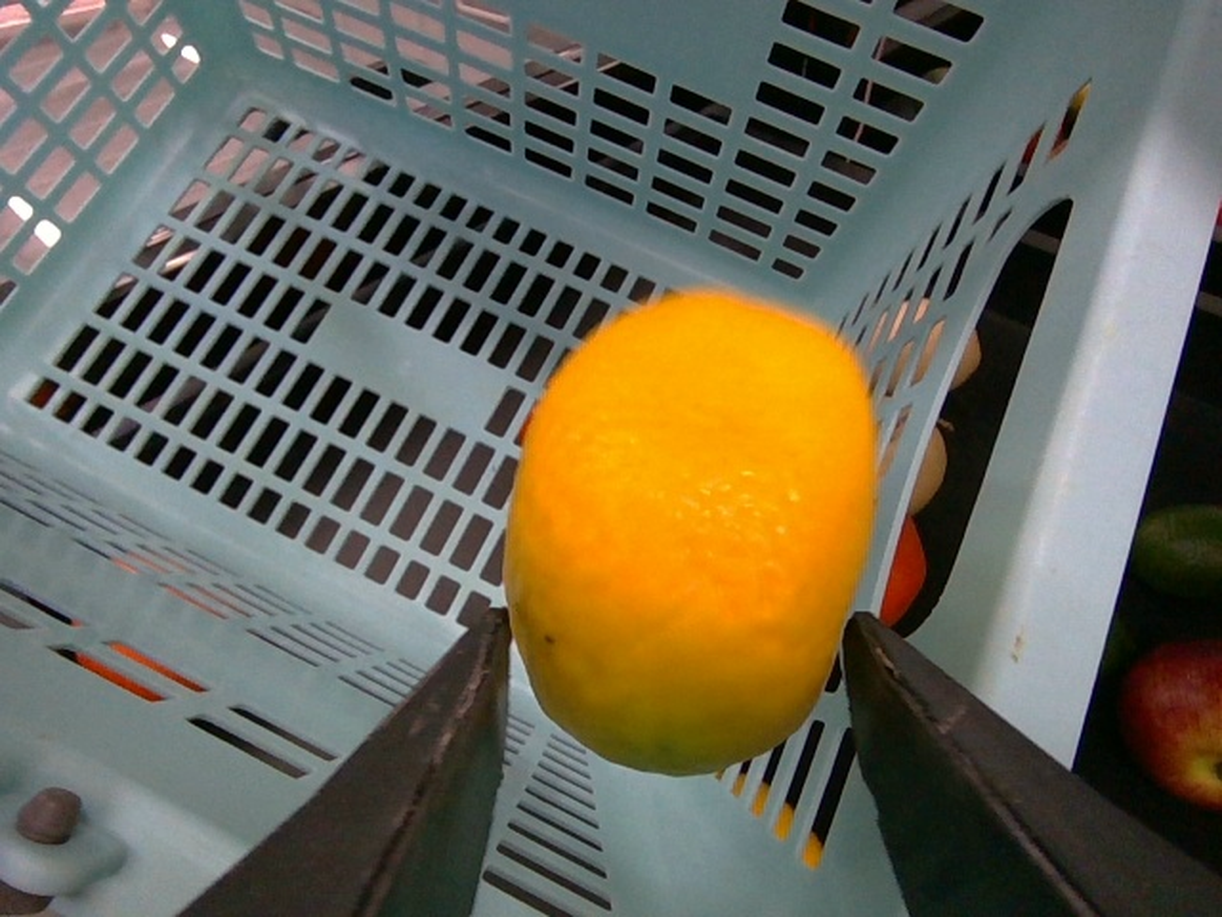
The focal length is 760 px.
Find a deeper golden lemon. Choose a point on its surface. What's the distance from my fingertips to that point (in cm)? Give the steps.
Where the fingertips would meet: pixel (671, 639), depth: about 10.0 cm
Deeper golden lemon: pixel (694, 505), depth: about 8.9 cm
Forward = object depth - fingertip depth = 8.9 - 10.0 = -1.1 cm
Right of the fingertips: about 0.2 cm
Down from the fingertips: about -1.8 cm
Distance = sqrt(forward^2 + right^2 + down^2) = sqrt((-1.1)^2 + 0.2^2 + (-1.8)^2) = 2.1 cm
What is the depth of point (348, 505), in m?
0.340
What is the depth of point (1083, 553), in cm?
12.0
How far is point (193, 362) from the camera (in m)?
0.337
